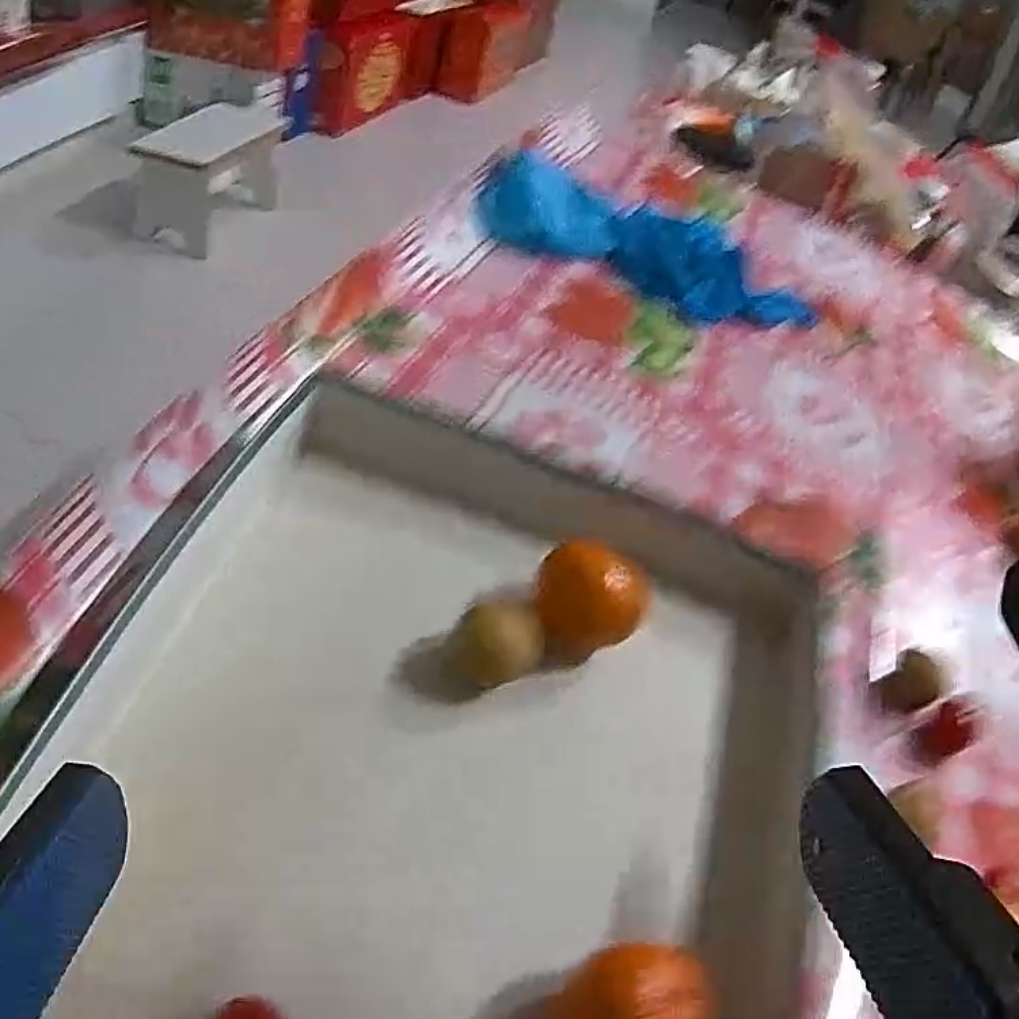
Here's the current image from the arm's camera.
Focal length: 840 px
To fit around the orange @ [592, 593], the fingers should spread 3.8 cm.
The depth of the orange @ [592, 593] is 26.8 cm.
